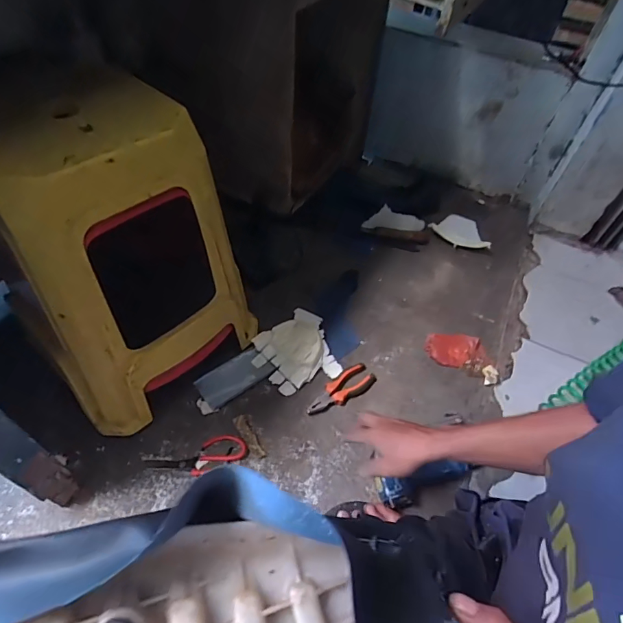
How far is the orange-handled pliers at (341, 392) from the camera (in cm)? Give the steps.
Edge pixels: (306, 411), (366, 368)
Actual size across the view ≈ 14.7 cm
Size in pixels = sqrt((366 - 306)^2 + (411 - 368)^2) = 74 px
Focal length ≈ 420 px
Distance from the camera = focal length * actual size / size in pixels = 420 * 14.7 / 74 = 83.4 cm
